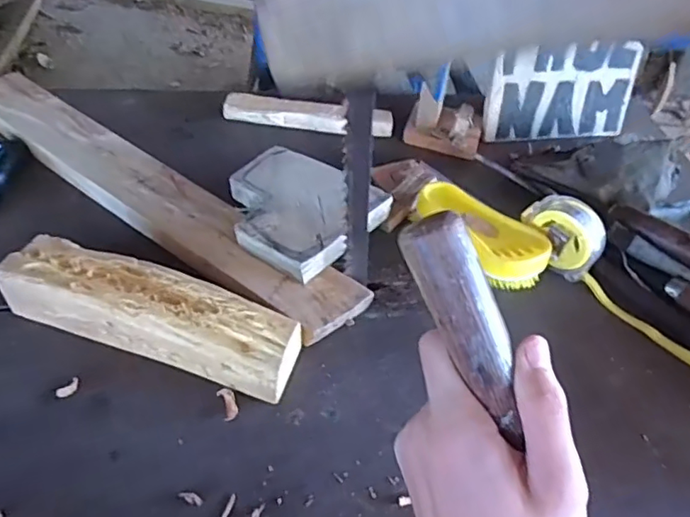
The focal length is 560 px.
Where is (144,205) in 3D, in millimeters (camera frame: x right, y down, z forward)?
(-167, -45, 484)

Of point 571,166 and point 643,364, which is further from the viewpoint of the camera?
point 571,166

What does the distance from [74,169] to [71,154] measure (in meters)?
0.020

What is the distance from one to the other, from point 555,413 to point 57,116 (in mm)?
533

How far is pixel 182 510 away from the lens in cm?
33.8

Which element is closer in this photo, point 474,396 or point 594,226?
point 474,396

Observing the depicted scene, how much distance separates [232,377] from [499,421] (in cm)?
19.9

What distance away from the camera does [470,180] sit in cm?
58.1

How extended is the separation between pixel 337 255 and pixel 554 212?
18.4 cm

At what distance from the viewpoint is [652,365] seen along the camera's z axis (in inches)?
16.72

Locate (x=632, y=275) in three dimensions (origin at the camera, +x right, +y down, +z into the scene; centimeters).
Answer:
(25.4, 1.5, 48.1)

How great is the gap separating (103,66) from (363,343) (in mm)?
1929

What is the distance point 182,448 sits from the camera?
36.3 cm

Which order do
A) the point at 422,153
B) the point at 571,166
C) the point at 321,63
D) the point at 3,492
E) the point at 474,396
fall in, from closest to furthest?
the point at 321,63, the point at 474,396, the point at 3,492, the point at 571,166, the point at 422,153

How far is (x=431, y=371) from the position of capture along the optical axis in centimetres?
26.0

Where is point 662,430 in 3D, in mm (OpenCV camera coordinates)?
(224, 122, 386)

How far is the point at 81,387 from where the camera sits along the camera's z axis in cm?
39.0

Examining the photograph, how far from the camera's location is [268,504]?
1.122ft

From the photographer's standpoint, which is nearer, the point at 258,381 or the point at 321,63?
the point at 321,63

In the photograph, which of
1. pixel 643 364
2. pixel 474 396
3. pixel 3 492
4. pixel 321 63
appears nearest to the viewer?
pixel 321 63

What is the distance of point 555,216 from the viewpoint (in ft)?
1.498

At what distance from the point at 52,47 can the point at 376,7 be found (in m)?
2.239

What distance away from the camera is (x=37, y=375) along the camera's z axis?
0.395 m
